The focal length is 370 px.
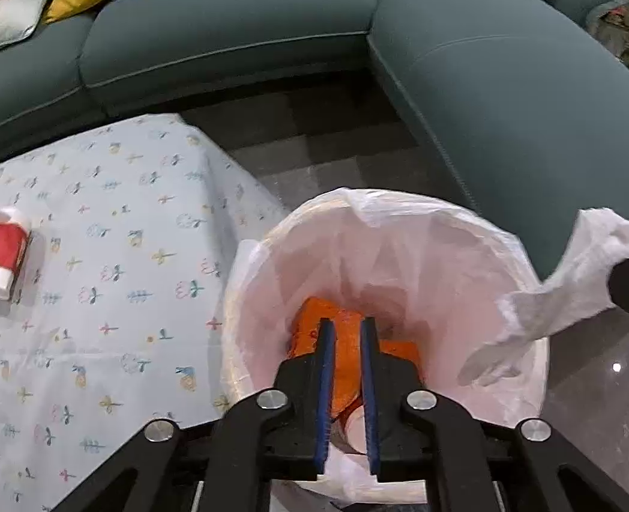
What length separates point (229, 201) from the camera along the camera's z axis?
429 millimetres

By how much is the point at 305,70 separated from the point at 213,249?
0.687m

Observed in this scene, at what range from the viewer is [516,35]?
0.617 m

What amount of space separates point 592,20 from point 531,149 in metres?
0.938

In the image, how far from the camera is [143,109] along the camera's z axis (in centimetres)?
83.0

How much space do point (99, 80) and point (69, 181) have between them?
47.1 centimetres

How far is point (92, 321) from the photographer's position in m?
0.272

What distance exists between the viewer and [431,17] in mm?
635

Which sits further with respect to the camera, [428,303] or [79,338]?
[428,303]

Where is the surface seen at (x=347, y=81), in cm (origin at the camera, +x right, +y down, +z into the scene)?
(10.1, -56.6, 110.5)

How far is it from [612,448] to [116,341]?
102.6 cm

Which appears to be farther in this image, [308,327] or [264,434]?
[308,327]

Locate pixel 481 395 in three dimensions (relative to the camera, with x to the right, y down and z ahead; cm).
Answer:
(15.1, 13.2, 30.1)

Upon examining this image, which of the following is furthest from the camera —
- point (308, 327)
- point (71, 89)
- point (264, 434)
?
point (71, 89)

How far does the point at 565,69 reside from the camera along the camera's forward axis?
1.872 ft

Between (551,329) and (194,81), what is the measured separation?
2.754ft

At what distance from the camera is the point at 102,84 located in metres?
0.659

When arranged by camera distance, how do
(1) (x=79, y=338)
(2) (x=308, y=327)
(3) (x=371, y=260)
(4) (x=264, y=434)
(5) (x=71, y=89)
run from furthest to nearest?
(5) (x=71, y=89) → (2) (x=308, y=327) → (3) (x=371, y=260) → (1) (x=79, y=338) → (4) (x=264, y=434)

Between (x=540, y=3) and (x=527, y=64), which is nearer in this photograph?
(x=527, y=64)

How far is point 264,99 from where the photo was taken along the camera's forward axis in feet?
3.474

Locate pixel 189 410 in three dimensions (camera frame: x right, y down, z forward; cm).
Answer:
(-9.3, 11.4, 24.4)

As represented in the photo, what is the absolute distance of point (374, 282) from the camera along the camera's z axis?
1.306 ft

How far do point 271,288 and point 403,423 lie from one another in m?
0.242
